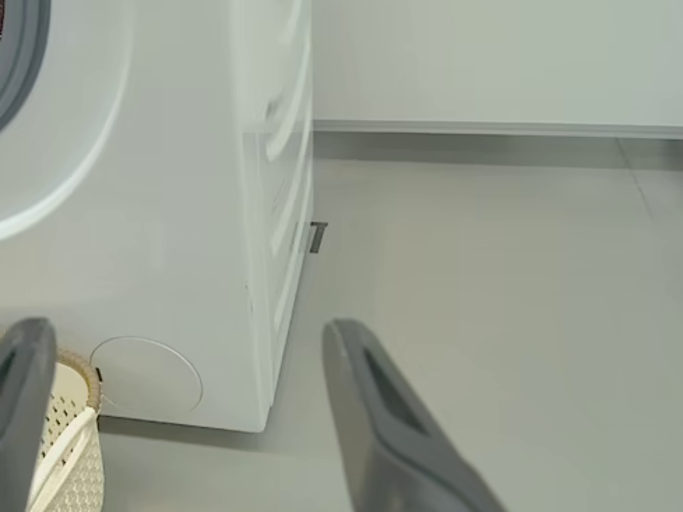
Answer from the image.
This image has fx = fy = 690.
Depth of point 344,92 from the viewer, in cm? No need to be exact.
The camera is 109 cm from point 344,92.
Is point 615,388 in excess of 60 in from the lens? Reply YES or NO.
NO
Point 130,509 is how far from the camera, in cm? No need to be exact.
It's 58 cm away.
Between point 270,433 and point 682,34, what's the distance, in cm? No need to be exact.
76 cm or so.
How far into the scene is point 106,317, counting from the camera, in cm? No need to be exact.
57 cm.
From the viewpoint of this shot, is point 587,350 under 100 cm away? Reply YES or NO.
YES
